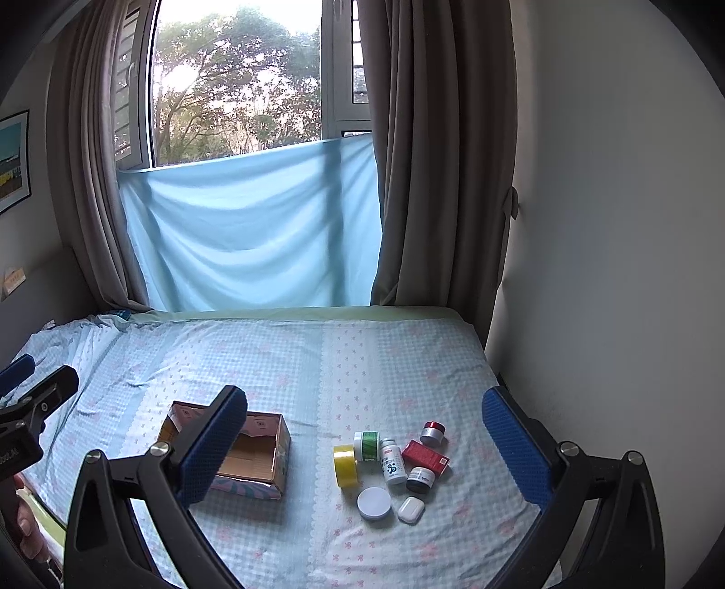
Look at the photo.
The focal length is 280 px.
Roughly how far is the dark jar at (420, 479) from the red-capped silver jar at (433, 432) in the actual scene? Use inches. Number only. 4.7
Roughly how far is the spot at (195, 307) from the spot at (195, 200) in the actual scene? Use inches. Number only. 22.3
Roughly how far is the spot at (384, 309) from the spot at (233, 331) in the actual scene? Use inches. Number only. 21.8
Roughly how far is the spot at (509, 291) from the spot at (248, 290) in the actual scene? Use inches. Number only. 42.9
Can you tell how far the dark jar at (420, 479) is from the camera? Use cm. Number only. 46.9
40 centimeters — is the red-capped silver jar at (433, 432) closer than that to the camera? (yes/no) no
